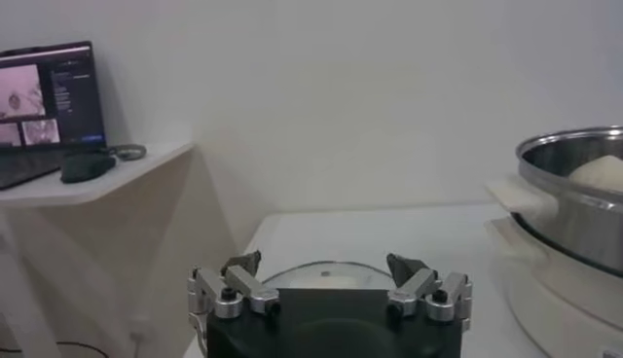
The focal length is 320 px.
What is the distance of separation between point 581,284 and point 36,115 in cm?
110.6

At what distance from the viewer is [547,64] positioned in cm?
64.5

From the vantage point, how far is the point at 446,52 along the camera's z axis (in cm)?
66.5

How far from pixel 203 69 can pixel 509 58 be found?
669mm

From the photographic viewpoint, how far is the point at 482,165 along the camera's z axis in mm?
723

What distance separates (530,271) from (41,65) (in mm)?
1071

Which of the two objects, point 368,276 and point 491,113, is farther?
point 491,113

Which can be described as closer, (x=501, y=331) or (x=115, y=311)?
(x=501, y=331)

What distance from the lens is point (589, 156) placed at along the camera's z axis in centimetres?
42.5

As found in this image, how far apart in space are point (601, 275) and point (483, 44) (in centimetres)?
53.0

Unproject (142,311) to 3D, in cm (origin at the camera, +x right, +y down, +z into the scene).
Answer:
(-55.9, 43.0, 104.1)

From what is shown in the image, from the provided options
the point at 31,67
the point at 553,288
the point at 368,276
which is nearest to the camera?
the point at 553,288

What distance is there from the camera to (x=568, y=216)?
0.955 feet

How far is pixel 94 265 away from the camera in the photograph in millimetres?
1009

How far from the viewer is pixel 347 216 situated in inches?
29.83

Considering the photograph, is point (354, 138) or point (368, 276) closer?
point (368, 276)

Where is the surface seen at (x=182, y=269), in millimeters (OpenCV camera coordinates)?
(-391, 267, 954)

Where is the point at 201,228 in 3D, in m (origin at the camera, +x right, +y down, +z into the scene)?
(-0.311, 0.133, 0.895)

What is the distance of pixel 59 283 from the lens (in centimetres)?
106.7

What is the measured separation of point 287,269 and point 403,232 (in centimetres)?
25.3

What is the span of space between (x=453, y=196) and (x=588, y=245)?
1.577 ft

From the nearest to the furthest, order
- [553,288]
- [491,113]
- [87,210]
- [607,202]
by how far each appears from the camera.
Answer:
[607,202]
[553,288]
[491,113]
[87,210]

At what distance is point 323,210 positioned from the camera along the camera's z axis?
0.814 m
